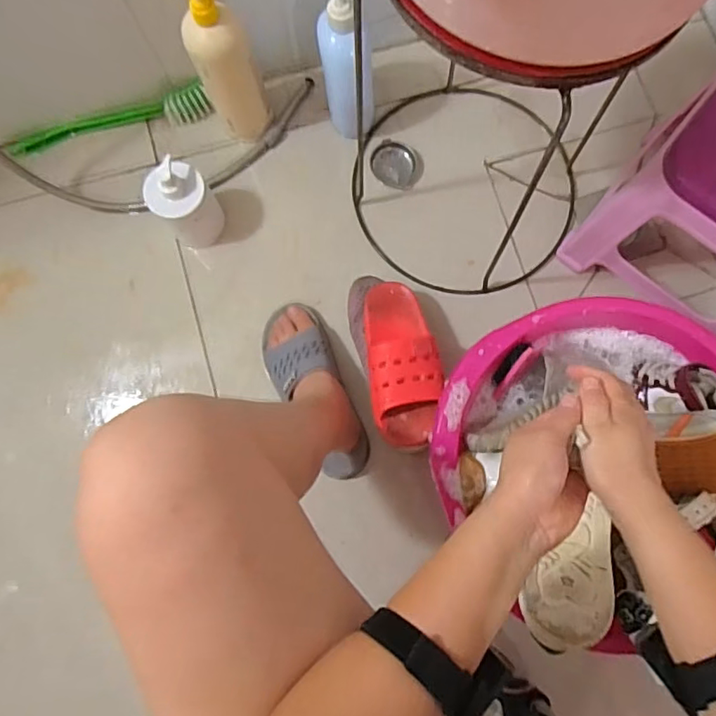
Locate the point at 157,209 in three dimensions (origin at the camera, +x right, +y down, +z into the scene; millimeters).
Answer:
(-274, -204, 789)

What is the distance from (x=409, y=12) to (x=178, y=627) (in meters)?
0.463

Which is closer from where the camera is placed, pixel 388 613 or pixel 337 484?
pixel 388 613

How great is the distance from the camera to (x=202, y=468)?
34.2 cm

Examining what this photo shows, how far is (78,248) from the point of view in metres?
0.905

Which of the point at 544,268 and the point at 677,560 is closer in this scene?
the point at 677,560

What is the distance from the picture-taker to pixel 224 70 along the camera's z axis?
770 millimetres

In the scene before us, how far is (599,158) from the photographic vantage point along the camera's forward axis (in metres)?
0.879

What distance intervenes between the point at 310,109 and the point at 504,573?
0.794m

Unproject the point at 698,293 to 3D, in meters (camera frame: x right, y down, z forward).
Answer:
(0.525, -0.100, 0.822)

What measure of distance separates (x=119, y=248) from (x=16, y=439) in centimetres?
31.7

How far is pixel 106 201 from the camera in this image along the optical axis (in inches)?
36.01

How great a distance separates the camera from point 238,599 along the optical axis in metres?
0.340

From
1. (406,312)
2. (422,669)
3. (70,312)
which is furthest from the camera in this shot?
(70,312)

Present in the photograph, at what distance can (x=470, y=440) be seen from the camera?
0.631 meters

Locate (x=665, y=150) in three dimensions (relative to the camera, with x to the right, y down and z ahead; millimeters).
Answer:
(355, -239, 617)

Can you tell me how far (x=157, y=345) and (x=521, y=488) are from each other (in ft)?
2.136

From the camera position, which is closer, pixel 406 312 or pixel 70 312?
pixel 406 312

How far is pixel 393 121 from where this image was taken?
0.899m

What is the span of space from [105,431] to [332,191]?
2.075 ft

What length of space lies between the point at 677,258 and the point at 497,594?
2.361ft

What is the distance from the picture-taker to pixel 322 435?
1.946 ft

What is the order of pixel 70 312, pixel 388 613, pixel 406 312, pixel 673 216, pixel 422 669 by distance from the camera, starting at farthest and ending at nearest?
pixel 70 312, pixel 406 312, pixel 673 216, pixel 388 613, pixel 422 669
